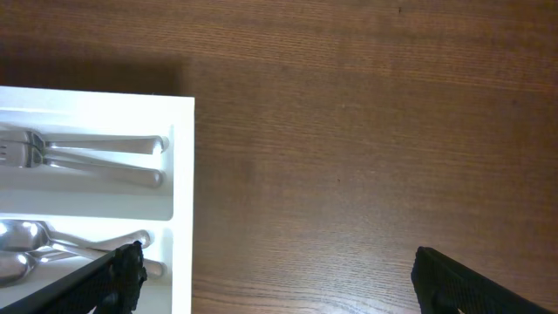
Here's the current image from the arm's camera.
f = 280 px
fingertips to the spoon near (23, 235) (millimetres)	342
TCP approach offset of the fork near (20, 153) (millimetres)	197
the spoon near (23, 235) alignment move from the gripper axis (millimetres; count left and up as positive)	(271, -131)
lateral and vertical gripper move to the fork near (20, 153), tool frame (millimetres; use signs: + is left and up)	(272, -50)
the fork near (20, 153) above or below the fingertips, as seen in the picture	above
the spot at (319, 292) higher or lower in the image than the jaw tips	lower
